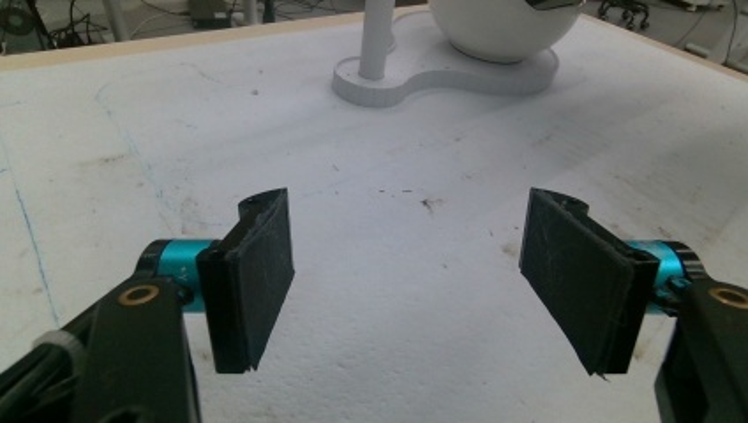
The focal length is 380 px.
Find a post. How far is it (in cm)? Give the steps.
Position in the image: (380, 36)
Edge pixels: (362, 37), (392, 40)
Span in the image = √((392 − 362)² + (40 − 37)²) = 30 px
Real span ≈ 2.2 cm
Depth = focal length × real span / span in the image = 380 × 2.2 / 30 = 27.9 cm
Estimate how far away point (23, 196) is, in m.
0.178
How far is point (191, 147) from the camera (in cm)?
22.3
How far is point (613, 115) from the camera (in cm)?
34.4
